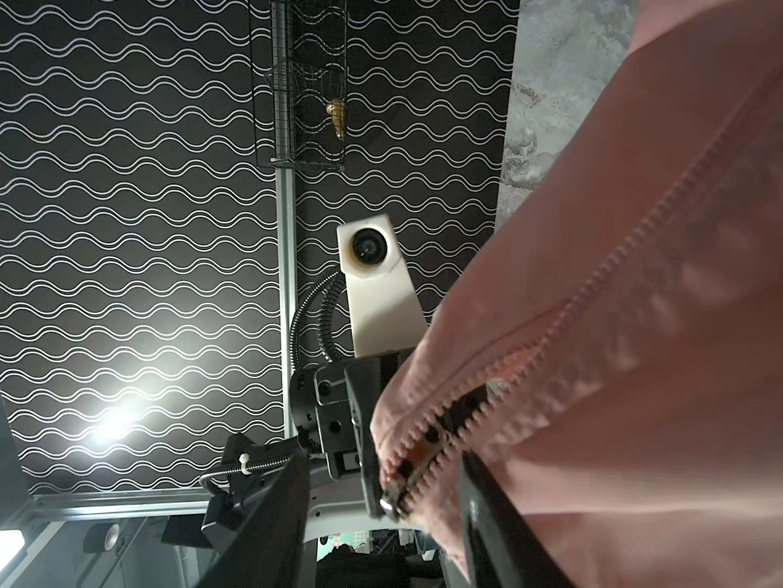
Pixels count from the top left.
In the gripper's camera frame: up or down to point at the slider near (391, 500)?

Down

